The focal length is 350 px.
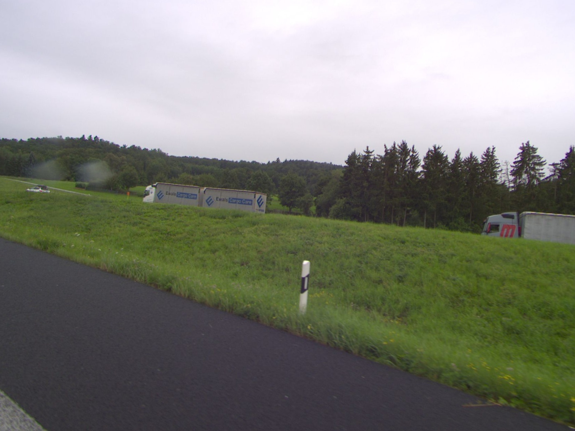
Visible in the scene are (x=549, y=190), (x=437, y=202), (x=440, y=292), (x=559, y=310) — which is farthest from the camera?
(x=549, y=190)

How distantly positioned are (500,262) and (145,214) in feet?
51.3

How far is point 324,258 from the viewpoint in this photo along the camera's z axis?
33.6 ft

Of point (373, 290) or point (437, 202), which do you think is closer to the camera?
point (373, 290)

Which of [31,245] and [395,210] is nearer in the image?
[31,245]

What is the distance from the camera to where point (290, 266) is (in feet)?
33.0

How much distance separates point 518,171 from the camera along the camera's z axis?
209 ft

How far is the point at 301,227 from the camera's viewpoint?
47.8 ft

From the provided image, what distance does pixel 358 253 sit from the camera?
10650mm

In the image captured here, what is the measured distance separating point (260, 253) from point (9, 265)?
6.23 meters

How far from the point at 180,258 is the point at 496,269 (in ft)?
30.3

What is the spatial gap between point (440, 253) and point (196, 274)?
23.1 feet

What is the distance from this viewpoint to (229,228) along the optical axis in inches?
568

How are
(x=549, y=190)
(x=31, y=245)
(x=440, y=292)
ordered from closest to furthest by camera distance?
(x=440, y=292)
(x=31, y=245)
(x=549, y=190)

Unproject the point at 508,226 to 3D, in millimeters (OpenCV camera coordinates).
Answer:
(17772, 854, 27513)

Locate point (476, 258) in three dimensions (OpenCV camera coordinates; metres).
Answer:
(5.49, 1.19, 9.97)

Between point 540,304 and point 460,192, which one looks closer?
point 540,304

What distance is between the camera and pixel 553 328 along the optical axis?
6.35 metres

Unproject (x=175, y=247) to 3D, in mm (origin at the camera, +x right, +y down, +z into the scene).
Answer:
(-3938, 1089, 12711)

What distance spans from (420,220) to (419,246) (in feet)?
174

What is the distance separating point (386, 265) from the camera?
9.76m

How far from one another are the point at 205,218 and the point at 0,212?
12.0 metres

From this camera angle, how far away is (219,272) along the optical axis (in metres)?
10.0
